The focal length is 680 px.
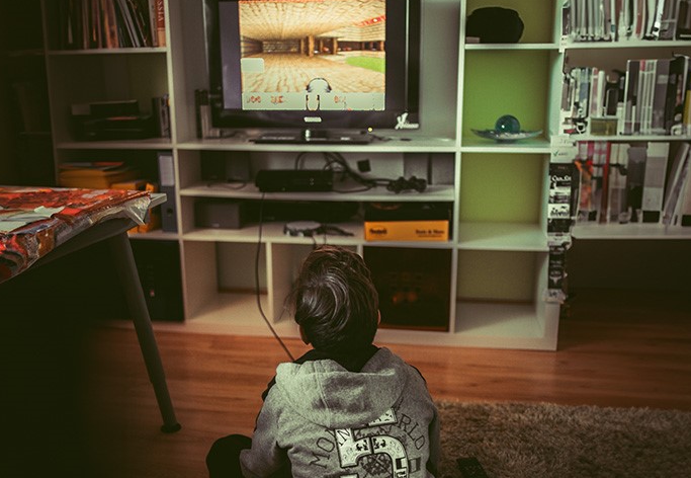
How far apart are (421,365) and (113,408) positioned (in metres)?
1.11

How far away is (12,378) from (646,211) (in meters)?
2.61

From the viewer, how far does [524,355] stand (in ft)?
8.66

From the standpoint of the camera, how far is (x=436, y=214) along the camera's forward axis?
2659 mm

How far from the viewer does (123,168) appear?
291cm

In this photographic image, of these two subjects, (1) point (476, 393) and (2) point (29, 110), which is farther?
(2) point (29, 110)

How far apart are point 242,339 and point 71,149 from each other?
3.77 ft

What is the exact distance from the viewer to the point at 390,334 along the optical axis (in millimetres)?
2751

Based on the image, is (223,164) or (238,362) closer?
(238,362)

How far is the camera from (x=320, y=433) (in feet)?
3.90

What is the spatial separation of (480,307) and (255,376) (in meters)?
1.14

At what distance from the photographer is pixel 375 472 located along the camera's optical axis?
118 centimetres

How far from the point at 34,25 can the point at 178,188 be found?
1.00 metres

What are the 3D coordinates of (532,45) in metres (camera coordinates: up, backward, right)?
(0.71, -2.49, 0.69)

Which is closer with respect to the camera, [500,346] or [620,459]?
[620,459]

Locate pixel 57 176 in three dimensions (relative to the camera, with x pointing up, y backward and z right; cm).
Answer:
(27, -288, -123)

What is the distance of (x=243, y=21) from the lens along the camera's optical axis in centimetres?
276

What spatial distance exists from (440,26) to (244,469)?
6.82 feet

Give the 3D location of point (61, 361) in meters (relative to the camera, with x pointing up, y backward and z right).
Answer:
(-0.49, -2.69, -1.13)

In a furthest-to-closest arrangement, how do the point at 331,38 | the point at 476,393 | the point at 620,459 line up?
the point at 331,38, the point at 476,393, the point at 620,459

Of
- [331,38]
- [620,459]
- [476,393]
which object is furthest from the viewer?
[331,38]

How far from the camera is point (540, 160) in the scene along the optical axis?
2.99m

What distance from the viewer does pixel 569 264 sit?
322cm
